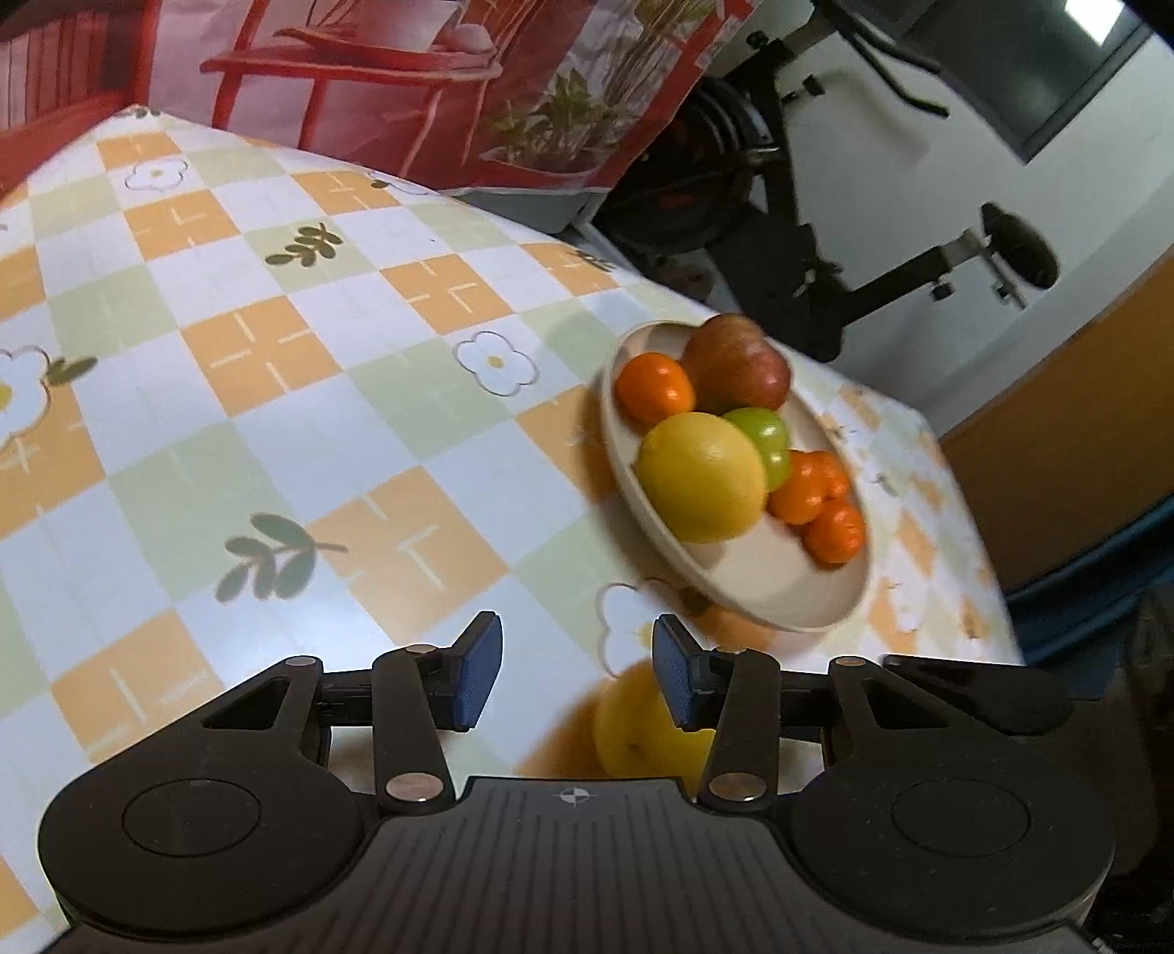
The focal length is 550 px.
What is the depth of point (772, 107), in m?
0.922
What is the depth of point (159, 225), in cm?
19.5
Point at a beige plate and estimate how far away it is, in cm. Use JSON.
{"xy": [760, 574], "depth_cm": 27.3}
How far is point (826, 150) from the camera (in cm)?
110.3
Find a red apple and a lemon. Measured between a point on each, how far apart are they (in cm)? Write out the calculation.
Red apple: at (731, 365), depth ≈ 27.4 cm
Lemon: at (698, 472), depth ≈ 21.8 cm
Offset across the image ≈ 6.7 cm
Depth offset = 27.4 − 21.8 = 5.6 cm
Straight-line distance = √(offset across the image² + depth offset²) = √(6.7² + 5.6²) = 8.7 cm
